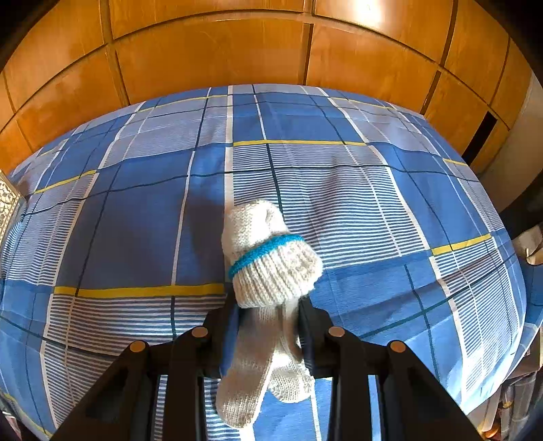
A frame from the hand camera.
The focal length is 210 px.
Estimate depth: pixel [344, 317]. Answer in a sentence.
Looking through the camera, pixel [344, 317] is about 4.7 inches away.
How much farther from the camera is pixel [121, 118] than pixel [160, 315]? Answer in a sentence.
The camera's distance to pixel [121, 118] is greater than its distance to pixel [160, 315] by 5.8 inches.
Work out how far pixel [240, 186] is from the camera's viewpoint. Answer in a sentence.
Relative to the camera, pixel [240, 186] sits at a depth of 7.0 inches.
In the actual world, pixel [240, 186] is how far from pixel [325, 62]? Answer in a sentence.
The Euclidean distance from pixel [240, 186] to pixel [325, 62] measures 14.9 inches.
